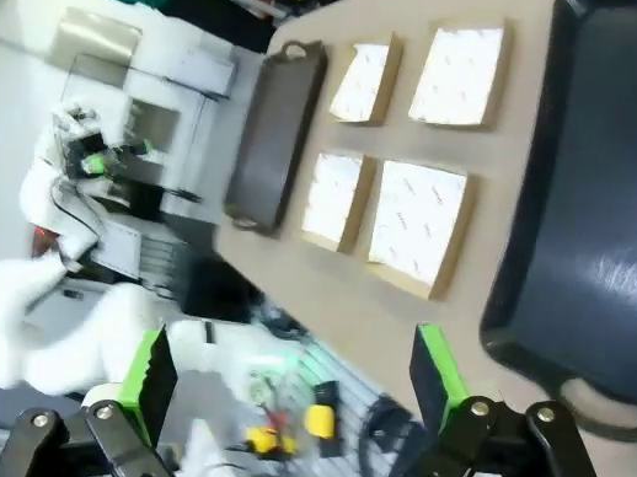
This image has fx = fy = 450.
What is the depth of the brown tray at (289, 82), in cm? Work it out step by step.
Actual size ≈ 41.5 cm
Edge pixels: (247, 228), (301, 43)
Size in the image = √((301 − 247)² + (228 − 43)²) = 193 px
Distance from the camera = focal length × actual size / size in the image = 450 × 41.5 / 193 = 96.8 cm
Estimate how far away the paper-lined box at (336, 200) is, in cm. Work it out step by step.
Actual size ≈ 14.1 cm
Edge pixels: (325, 247), (348, 156)
Size in the image = √((348 − 325)² + (247 − 156)²) = 94 px
Distance from the camera = focal length × actual size / size in the image = 450 × 14.1 / 94 = 67.5 cm
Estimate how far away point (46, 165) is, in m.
0.756
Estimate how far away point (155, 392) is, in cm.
12.1
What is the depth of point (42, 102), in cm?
353.8
